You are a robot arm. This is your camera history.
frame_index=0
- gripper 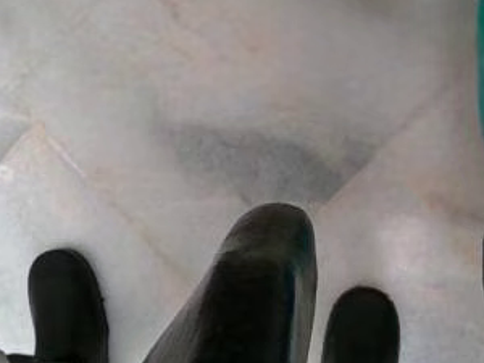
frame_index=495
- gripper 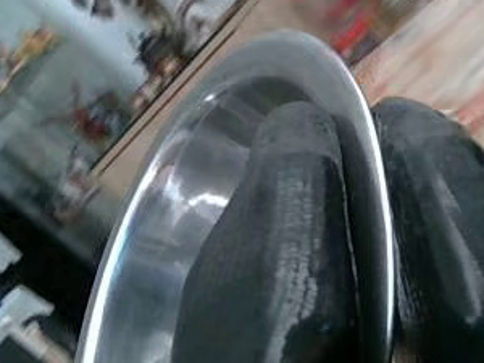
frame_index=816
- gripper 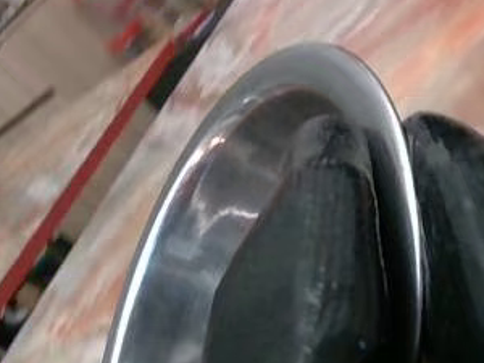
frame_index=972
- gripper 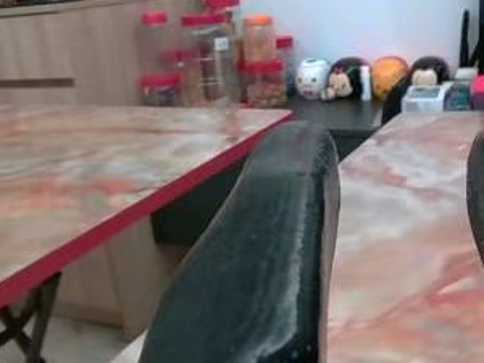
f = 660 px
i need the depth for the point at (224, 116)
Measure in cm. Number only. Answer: 98.3
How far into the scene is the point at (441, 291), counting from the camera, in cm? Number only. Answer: 41.0
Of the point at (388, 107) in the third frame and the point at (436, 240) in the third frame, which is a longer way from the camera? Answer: point at (388, 107) in the third frame
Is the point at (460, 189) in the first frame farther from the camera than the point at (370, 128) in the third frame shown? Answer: yes
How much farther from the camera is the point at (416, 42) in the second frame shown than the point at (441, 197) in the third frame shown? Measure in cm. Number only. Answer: 69.2
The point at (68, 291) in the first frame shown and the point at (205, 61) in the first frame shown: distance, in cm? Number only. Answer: 26.5
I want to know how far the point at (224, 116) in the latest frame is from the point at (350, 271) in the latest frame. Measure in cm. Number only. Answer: 56.2
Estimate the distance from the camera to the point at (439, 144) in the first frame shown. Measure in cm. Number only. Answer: 62.5
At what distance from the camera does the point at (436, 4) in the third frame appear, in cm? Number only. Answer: 40.9
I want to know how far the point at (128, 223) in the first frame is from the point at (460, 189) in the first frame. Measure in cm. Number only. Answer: 33.5
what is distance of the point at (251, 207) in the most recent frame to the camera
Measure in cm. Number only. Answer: 7.2
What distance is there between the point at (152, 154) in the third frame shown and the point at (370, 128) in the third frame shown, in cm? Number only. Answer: 55.8
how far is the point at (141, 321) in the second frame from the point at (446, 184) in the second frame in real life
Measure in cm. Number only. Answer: 12.2
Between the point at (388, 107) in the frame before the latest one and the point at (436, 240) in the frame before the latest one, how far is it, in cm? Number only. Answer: 2.7
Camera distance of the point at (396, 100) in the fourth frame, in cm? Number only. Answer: 143.3
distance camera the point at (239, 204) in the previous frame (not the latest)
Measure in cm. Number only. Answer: 16.8
